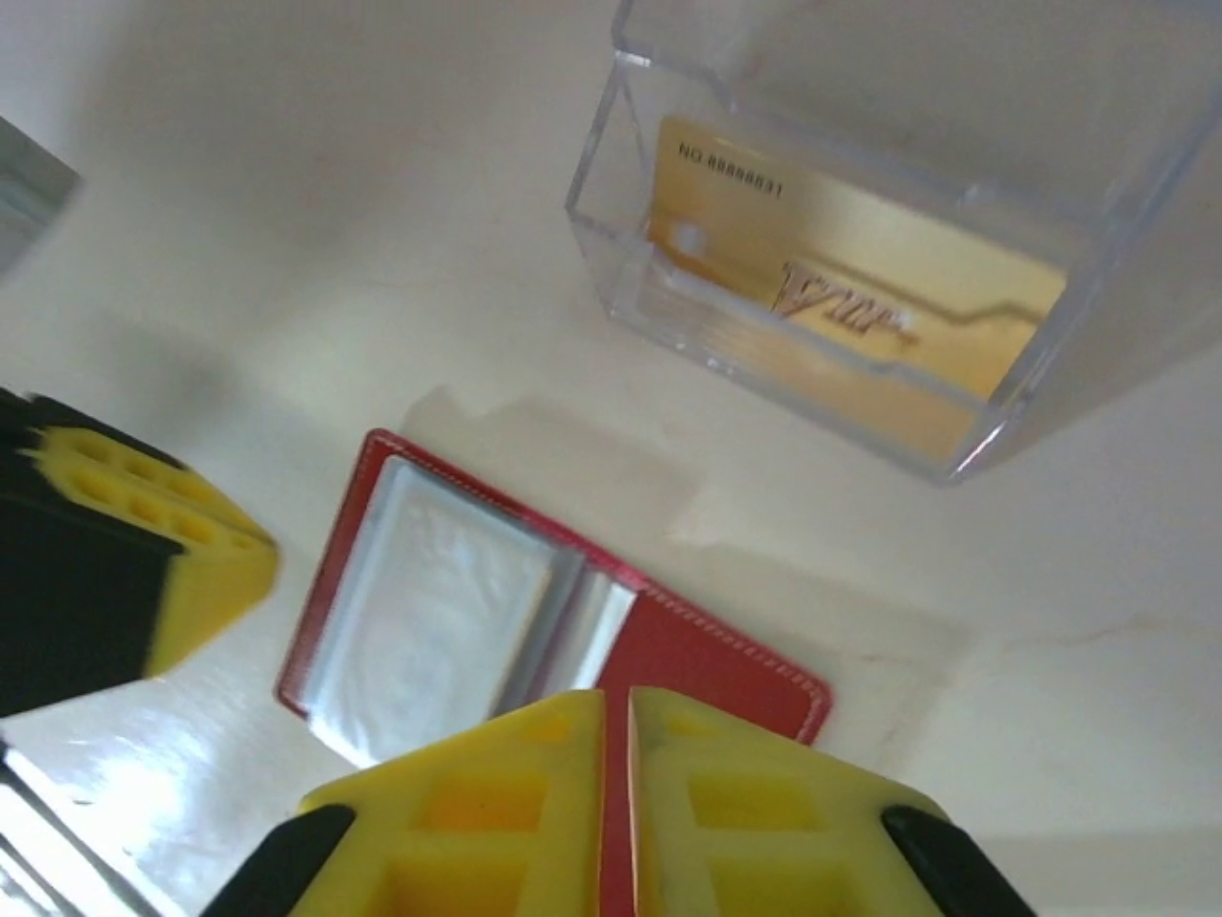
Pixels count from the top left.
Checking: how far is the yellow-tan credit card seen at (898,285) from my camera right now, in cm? 14.9cm
